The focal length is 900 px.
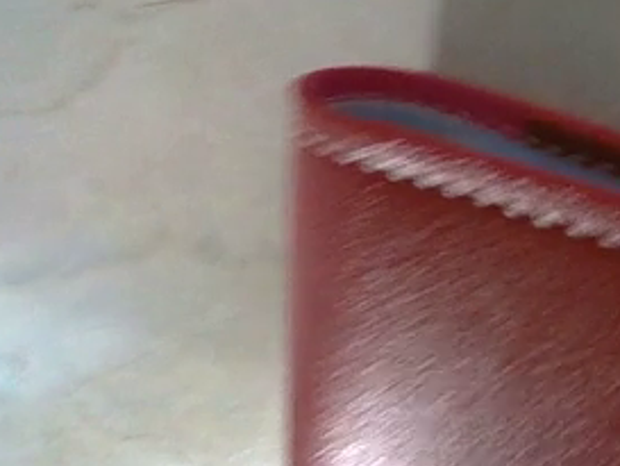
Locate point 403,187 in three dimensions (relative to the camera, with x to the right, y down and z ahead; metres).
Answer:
(0.009, -0.004, 0.088)

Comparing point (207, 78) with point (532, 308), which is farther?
point (207, 78)

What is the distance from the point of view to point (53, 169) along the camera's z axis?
16.2 cm

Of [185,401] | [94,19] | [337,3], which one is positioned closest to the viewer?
[337,3]

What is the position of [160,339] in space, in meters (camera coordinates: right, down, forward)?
(-0.026, 0.019, 0.158)

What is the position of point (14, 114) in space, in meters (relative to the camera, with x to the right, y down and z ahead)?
(-0.051, -0.020, 0.163)

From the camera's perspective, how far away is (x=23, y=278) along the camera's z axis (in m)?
0.182

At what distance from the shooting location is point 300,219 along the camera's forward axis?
0.329 ft

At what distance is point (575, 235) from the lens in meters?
0.079

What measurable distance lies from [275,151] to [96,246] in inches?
2.02

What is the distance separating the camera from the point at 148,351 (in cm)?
16.2

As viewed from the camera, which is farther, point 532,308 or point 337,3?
point 337,3

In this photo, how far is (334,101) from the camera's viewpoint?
0.097 meters

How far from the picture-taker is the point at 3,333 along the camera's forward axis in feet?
0.643

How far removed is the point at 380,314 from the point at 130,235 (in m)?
0.068

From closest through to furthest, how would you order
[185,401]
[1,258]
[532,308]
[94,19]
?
[532,308], [94,19], [185,401], [1,258]

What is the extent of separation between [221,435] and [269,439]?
0.012 metres

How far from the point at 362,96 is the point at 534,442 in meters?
0.041

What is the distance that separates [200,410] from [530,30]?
9.3cm

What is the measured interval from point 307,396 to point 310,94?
1.45 inches

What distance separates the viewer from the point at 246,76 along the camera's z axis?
0.404 ft

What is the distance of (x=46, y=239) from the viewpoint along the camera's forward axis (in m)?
0.171

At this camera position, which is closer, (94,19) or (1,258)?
(94,19)
